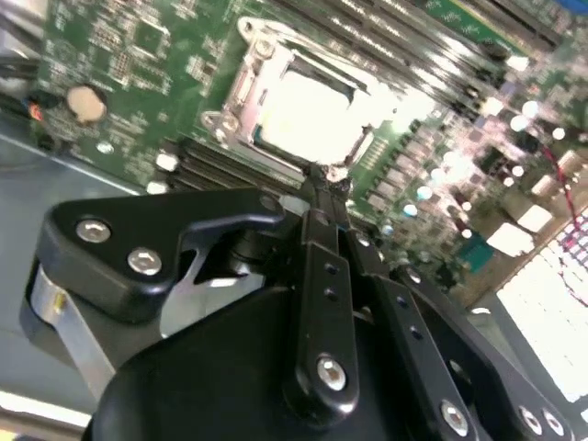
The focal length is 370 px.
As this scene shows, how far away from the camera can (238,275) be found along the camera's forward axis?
4.26 inches

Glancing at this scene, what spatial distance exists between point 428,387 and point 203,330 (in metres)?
0.04

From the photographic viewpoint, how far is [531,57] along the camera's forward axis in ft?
0.65

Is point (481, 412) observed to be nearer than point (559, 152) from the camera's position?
Yes

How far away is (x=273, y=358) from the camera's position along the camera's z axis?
6.8 centimetres

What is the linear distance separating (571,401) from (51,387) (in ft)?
0.73

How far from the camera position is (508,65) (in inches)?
7.49

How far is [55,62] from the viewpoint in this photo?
0.659 feet

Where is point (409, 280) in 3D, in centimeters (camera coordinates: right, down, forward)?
(3.6, 1.9, 11.3)

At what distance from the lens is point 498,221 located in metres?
0.23

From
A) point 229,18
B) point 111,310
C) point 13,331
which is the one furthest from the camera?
point 229,18

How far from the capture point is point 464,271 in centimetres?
26.7

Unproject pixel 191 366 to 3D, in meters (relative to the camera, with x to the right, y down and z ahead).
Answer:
(-0.017, 0.024, 0.060)

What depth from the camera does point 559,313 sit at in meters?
0.20

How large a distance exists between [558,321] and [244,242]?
18.5 cm

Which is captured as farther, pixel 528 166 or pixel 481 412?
pixel 528 166

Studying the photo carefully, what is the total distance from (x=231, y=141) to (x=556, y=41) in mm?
180

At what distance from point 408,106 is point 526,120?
6.9cm

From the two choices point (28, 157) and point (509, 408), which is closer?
point (509, 408)

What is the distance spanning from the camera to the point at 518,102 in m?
0.21

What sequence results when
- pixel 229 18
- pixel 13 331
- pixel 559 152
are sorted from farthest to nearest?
1. pixel 559 152
2. pixel 229 18
3. pixel 13 331

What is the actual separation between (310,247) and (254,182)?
0.14 m

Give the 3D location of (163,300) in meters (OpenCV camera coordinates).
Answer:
(-0.026, 0.016, 0.072)
